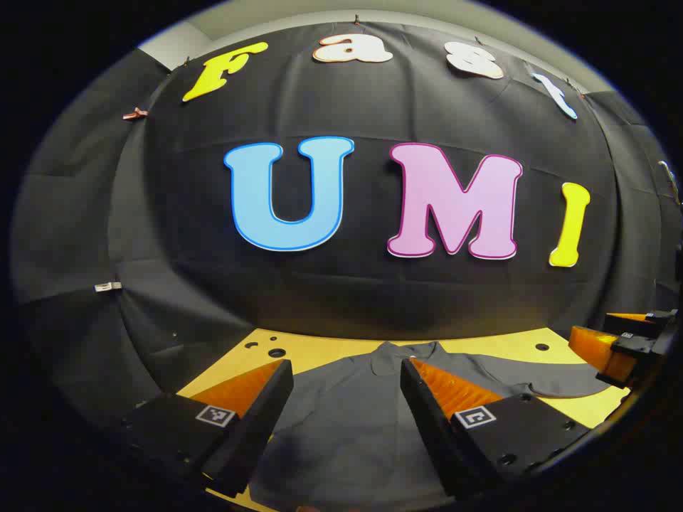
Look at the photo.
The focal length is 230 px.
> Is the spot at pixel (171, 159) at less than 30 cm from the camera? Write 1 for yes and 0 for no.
0
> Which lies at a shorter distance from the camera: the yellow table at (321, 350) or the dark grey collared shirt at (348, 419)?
dark grey collared shirt
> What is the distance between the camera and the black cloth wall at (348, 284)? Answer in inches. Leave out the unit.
23
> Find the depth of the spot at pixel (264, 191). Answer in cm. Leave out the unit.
53
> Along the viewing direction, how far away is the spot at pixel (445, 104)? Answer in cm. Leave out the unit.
42
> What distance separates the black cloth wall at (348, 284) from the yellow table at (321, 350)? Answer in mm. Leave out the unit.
230
